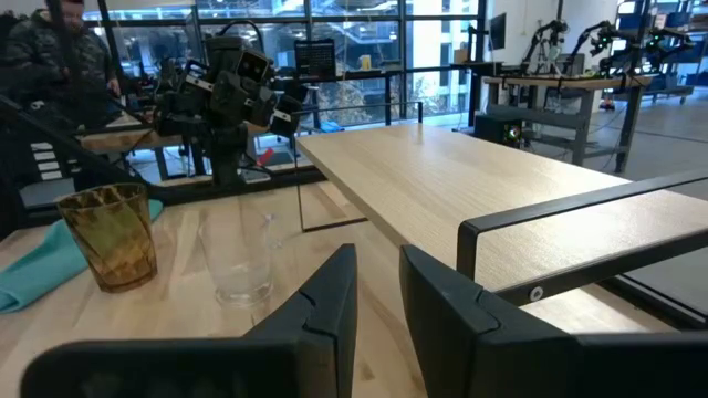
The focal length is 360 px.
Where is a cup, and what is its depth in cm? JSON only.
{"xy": [104, 211], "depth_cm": 38.5}
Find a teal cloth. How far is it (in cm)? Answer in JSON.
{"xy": [55, 261], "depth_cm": 47.4}
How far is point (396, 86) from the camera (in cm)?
443.2
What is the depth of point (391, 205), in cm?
25.2
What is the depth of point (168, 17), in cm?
355.2
